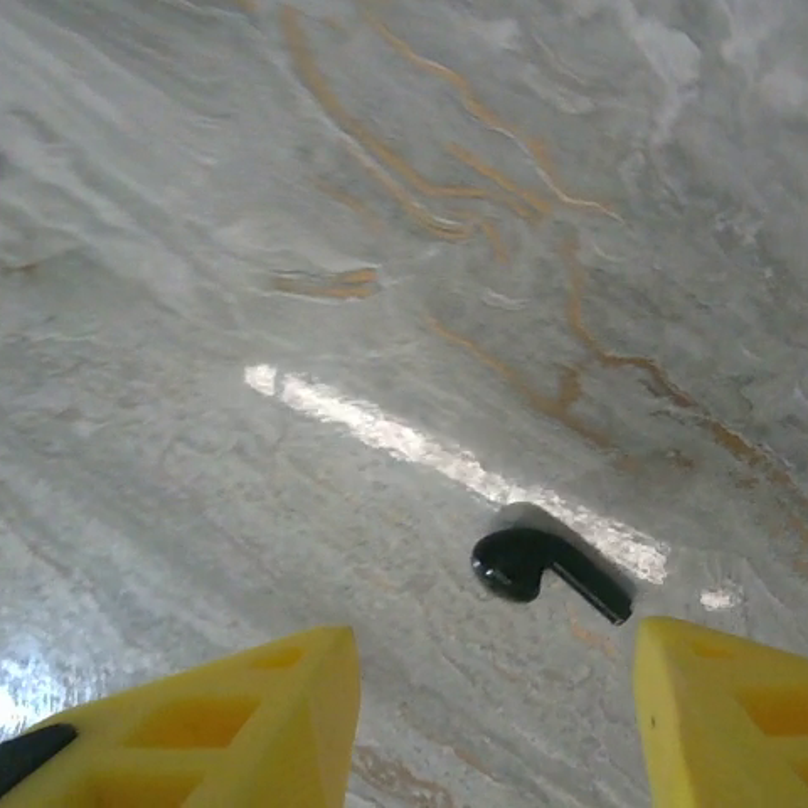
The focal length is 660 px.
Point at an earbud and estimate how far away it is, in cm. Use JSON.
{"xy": [510, 559], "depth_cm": 12.9}
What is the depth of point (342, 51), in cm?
11.9
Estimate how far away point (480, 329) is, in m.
0.126
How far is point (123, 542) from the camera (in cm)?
16.7
